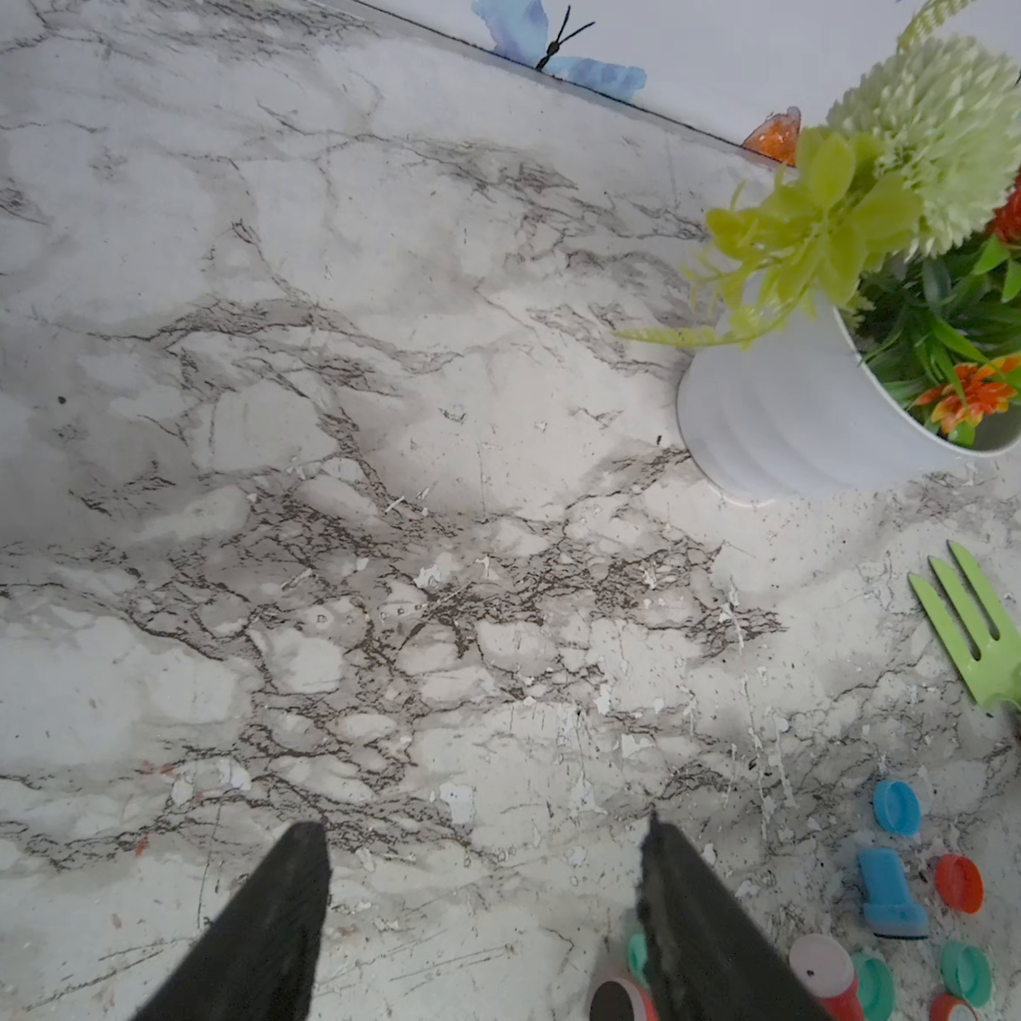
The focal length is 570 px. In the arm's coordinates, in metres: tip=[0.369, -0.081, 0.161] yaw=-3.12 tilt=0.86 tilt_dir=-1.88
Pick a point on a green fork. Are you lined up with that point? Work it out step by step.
Green fork: pixel (977, 632)
Where the gripper would land if it went straight down: (346, 780)
Gap right in the picture ≈ 0.400 m
Gap up in the picture ≈ 0.072 m
Picture right, in the arm's axes = (cos(yaw), sin(yaw)) = (cos(-3.12), sin(-3.12)) = (-1.000, -0.022)
Picture up, in the arm's axes = (-sin(yaw), cos(yaw)) = (0.022, -1.000)
Move = gap right · picture right + gap up · picture up = 0.400 · (-1.000, -0.022) + 0.072 · (0.022, -1.000) = (-0.398, -0.081) m
New position = tip + move = (0.369, -0.081) + (-0.398, -0.081) = (-0.029, -0.162) m
Length of the move = √((-0.398)² + (-0.081)²) = 0.406 m
Lined up (within 0.02 m)? 0.406 ≥ 0.02, so no
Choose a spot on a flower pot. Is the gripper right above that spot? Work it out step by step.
Flower pot: pixel (789, 419)
Where the gripper would land if it went straight down: (346, 780)
Gap right in the picture ≈ 0.173 m
Gap up in the picture ≈ 0.138 m
Picture right, in the arm's axes = (cos(yaw), sin(yaw)) = (cos(-3.12), sin(-3.12)) = (-1.000, -0.022)
Picture up, in the arm's axes = (-sin(yaw), cos(yaw)) = (0.022, -1.000)
Move = gap right · picture right + gap up · picture up = 0.173 · (-1.000, -0.022) + 0.138 · (0.022, -1.000) = (-0.170, -0.142) m
New position = tip + move = (0.369, -0.081) + (-0.170, -0.142) = (0.199, -0.223) m
Length of the move = √((-0.170)² + (-0.142)²) = 0.222 m
Lined up (within 0.02 m)? 0.222 ≥ 0.02, so no
